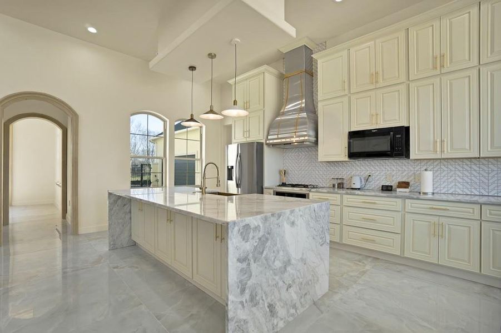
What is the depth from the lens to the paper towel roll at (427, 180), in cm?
317.8
